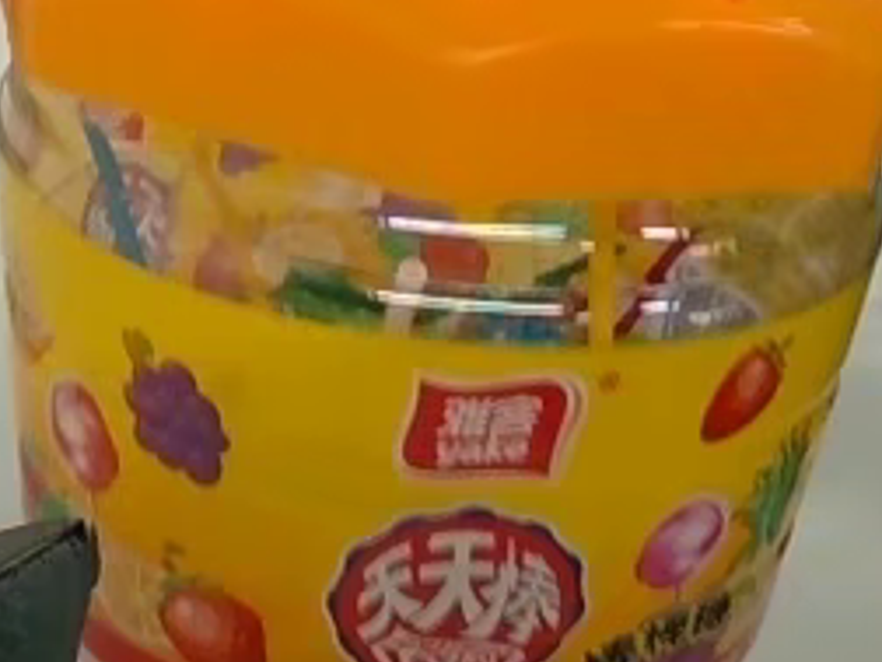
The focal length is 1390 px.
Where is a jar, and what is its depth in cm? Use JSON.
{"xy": [446, 338], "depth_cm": 14.8}
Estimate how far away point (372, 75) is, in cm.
14.0
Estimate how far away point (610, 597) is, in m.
0.173
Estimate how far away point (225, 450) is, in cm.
16.1
